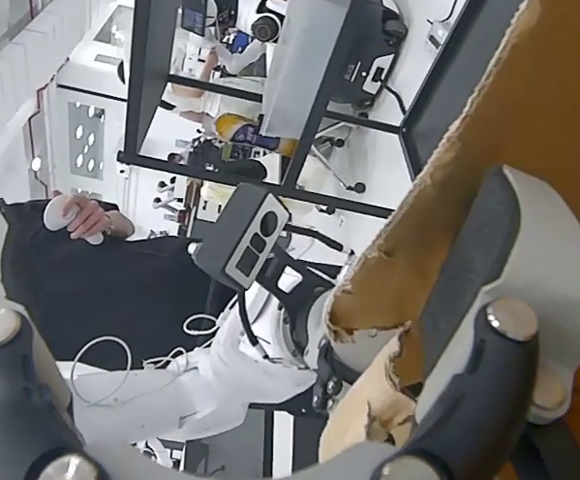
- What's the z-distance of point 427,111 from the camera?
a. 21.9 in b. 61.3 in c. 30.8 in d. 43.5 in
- d
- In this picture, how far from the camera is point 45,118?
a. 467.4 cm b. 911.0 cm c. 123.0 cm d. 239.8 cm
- a
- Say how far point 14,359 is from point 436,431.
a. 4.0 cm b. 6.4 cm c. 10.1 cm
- b
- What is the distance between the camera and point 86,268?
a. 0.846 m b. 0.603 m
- a
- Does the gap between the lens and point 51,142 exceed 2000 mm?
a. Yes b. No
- a
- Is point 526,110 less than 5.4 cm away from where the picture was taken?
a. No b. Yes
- a
